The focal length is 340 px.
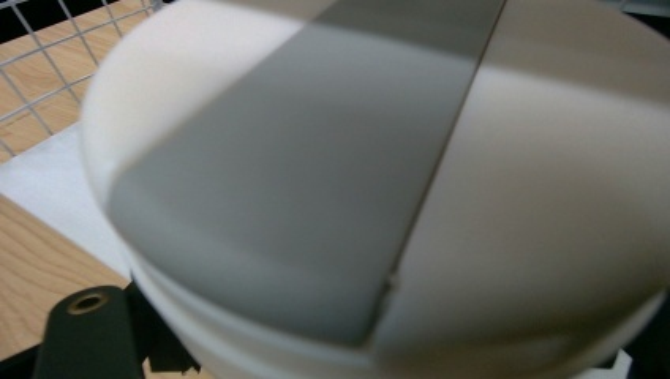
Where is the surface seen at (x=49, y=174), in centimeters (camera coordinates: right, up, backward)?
(-17.0, 0.9, -20.3)

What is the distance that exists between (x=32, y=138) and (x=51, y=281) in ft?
0.458

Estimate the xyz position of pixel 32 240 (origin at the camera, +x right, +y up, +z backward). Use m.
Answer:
(-0.166, -0.028, -0.187)

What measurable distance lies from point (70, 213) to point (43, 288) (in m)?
0.038

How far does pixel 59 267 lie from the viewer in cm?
17.5

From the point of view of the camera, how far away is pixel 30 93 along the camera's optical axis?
290 mm

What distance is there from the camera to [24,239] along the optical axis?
18.8 cm

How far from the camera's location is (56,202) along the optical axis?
18.8 cm

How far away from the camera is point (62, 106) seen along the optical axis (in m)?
0.277

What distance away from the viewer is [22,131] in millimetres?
255

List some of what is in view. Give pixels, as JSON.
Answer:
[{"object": "white-and-grey bowl", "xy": [380, 172]}]

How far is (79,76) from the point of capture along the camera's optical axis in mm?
309

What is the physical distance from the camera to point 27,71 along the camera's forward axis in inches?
12.48
